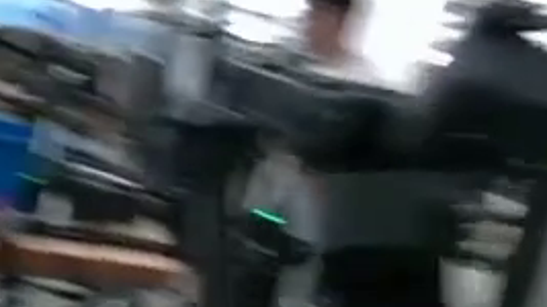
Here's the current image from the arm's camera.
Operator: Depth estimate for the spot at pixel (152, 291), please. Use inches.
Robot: Looks like 59.1 in.
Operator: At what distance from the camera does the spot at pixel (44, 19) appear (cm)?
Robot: 500.2 cm.
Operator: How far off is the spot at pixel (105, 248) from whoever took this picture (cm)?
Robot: 153.1 cm from the camera.
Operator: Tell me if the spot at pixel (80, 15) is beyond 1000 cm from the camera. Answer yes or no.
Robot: No
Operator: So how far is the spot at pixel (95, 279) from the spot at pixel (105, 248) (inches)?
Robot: approx 4.0 in
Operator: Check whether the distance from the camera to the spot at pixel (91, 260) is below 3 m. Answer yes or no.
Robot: Yes
